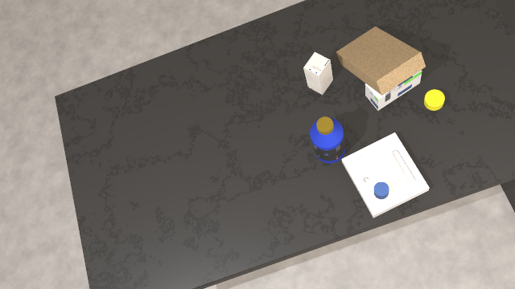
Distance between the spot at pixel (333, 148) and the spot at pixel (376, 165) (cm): 10
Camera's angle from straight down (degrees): 23
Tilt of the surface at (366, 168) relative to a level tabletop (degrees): 0
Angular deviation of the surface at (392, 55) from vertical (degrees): 58
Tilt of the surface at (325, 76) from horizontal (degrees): 90
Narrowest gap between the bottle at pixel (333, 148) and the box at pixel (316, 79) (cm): 9
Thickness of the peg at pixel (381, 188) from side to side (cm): 3
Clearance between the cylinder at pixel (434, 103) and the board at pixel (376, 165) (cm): 9
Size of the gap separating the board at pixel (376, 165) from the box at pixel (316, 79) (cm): 15
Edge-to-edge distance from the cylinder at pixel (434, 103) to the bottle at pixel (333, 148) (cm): 18
